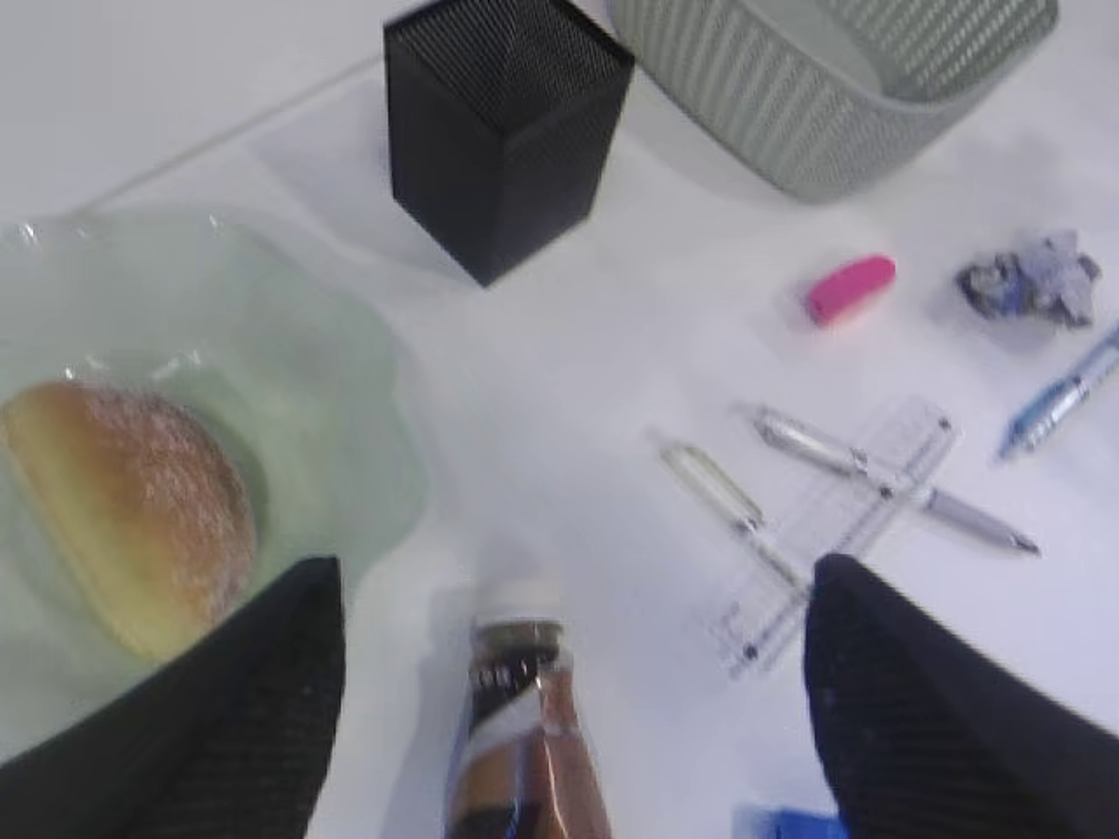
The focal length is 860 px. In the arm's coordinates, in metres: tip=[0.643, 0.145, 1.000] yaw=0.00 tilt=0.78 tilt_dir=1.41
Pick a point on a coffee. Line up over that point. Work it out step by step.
Coffee: at (525, 736)
Spot straight below the gripper: (483, 698)
Offset right in the picture: about 0.014 m
Offset up in the picture: about -0.012 m
Picture right, in the arm's axes = (cos(yaw), sin(yaw)) = (cos(0.00), sin(0.00)) = (1.000, 0.000)
Picture up, in the arm's axes = (-sin(yaw), cos(yaw)) = (0.000, 1.000)
Move = offset right * picture right + offset up * picture up = 0.014 * (1.000, 0.000) + (-0.012) * (0.000, 1.000) = (0.014, -0.012) m
Goal = tip + move = (0.643, 0.145) + (0.014, -0.012) = (0.657, 0.133) m
Distance to move = sqrt(0.014^2 + (-0.012)^2) = 0.018 m
Lined up to begin with (within 0.02 m)? 0.018 < 0.02, so yes
